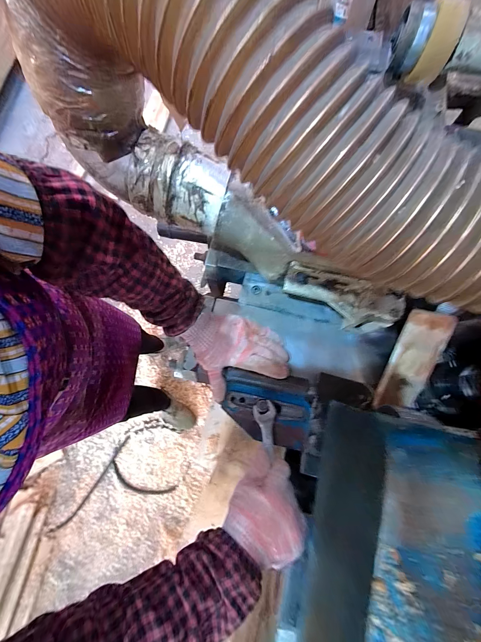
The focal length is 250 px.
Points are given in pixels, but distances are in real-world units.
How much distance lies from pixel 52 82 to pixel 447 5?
26.91 inches

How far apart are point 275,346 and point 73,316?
0.329 metres

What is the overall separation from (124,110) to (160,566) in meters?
0.532

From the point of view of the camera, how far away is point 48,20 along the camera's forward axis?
20.8 cm

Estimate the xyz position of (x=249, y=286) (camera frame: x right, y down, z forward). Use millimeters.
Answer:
(16, -64, 461)

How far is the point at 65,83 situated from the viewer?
250mm

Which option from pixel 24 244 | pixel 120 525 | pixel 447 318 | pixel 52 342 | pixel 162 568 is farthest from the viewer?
pixel 120 525

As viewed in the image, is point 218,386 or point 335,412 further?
point 218,386

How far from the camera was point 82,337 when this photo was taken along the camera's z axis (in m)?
0.408

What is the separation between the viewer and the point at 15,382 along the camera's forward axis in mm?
184

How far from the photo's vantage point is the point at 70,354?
36.6 centimetres

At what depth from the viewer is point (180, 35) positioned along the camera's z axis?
151 mm

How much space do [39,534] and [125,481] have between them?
382 millimetres

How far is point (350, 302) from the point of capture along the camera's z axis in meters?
0.392

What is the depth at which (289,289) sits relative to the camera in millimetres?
398

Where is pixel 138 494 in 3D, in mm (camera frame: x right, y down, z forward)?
(-449, 761, 1092)

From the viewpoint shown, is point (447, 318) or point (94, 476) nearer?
point (447, 318)

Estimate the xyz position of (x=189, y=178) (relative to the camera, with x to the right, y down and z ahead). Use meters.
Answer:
(-0.070, -0.194, 0.339)

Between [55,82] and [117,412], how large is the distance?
679 millimetres

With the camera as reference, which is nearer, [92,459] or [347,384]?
[347,384]

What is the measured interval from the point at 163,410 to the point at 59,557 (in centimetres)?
69.4

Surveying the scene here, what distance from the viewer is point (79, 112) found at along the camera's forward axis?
276 millimetres

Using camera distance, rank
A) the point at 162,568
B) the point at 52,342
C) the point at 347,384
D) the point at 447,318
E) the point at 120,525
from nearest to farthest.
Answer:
the point at 52,342 < the point at 162,568 < the point at 447,318 < the point at 347,384 < the point at 120,525
